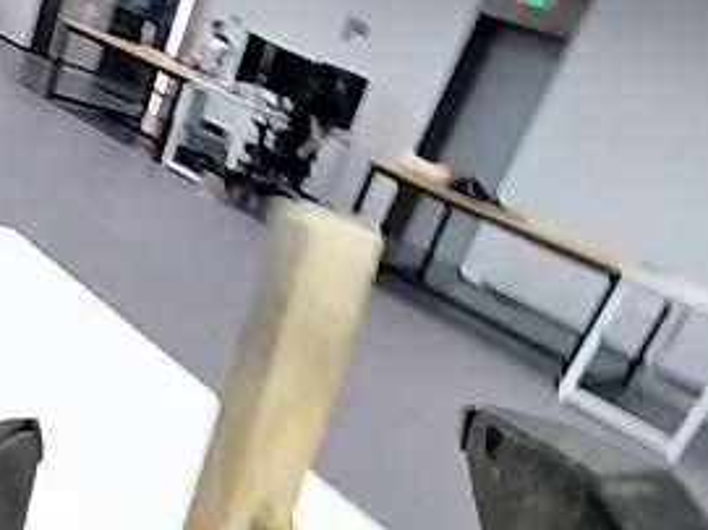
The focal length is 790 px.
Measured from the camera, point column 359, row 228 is 205 millimeters away.
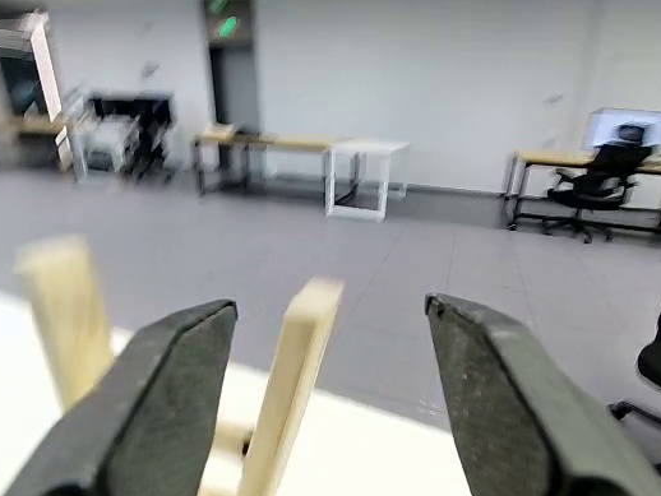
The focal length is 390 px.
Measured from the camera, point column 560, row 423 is 55 millimeters away.
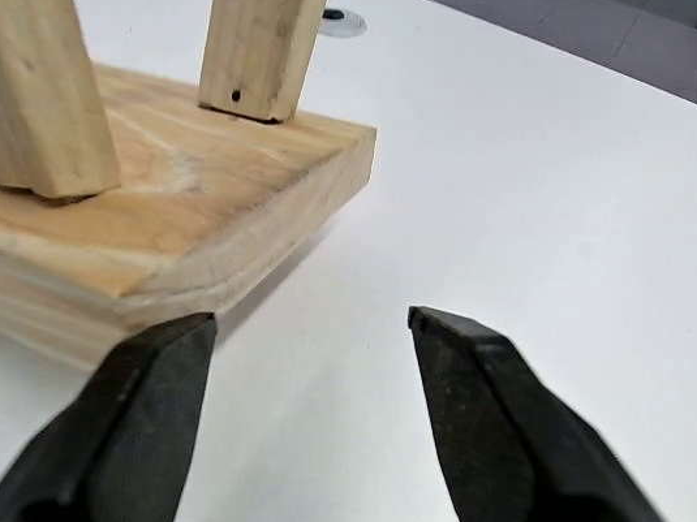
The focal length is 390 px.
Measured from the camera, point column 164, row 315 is 90 millimeters away.
